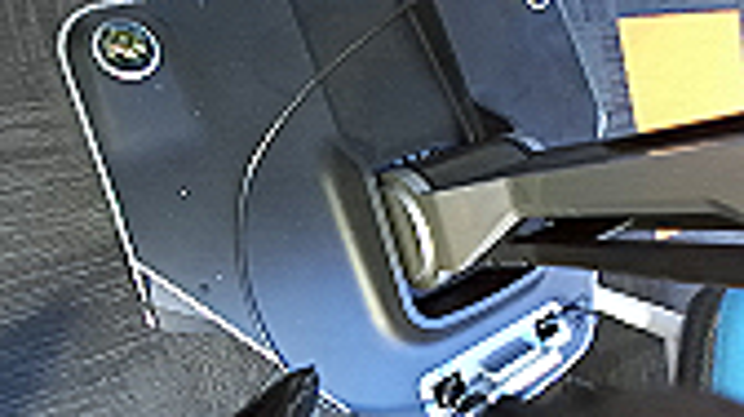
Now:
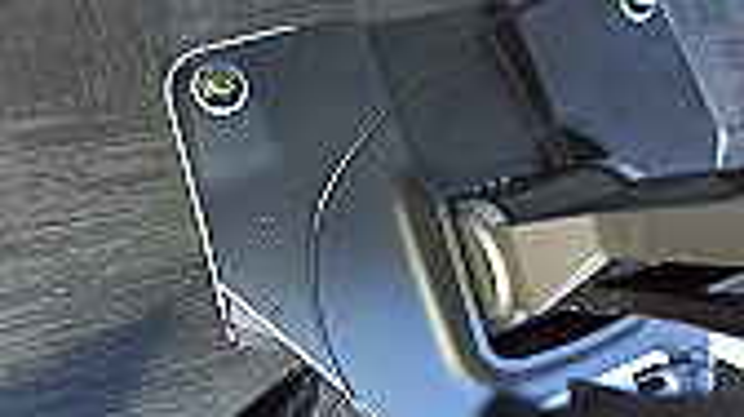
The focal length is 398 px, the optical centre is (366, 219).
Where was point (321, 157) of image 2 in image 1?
[244, 128]
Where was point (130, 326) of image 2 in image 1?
[22, 322]
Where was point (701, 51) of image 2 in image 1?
[585, 44]
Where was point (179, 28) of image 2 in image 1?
out of view
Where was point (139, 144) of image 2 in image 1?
[25, 114]
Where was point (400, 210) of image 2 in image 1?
[329, 183]
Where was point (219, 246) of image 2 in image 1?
[133, 223]
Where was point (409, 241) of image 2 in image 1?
[338, 212]
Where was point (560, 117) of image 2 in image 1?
[473, 96]
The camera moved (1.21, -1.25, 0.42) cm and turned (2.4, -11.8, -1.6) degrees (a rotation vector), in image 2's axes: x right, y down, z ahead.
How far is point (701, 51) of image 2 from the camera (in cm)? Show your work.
Match in image 1: (585, 44)
Lens distortion: small
With the camera's turn undone = (585, 44) rotated by (-2.4, 11.8, 1.6) degrees = (707, 47)
Parallax in x = 707 - 701 = 6 px, too small to triangulate
Estimated depth ~ 94.4 cm
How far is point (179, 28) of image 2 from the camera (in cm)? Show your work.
Match in image 1: out of view, so can't triangulate
Estimated depth ~ 67.4 cm
